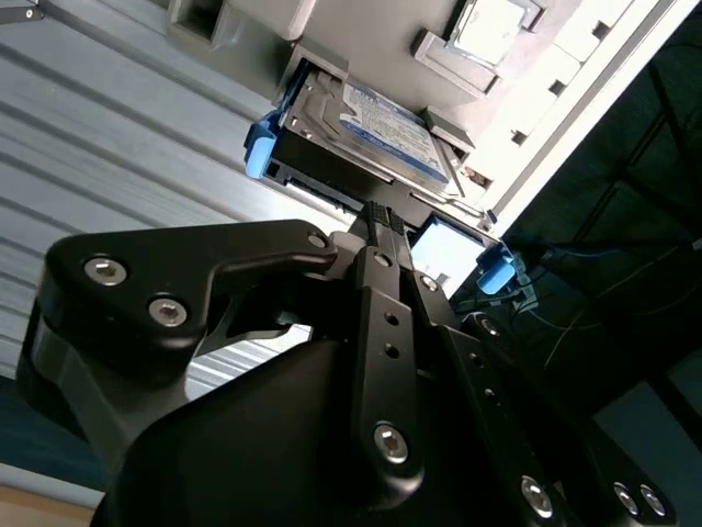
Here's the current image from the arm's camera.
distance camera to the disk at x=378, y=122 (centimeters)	22.4
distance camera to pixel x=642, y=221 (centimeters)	121.1
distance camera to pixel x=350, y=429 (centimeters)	6.5
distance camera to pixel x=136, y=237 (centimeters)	8.2
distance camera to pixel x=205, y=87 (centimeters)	29.7
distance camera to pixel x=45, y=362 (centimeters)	7.5
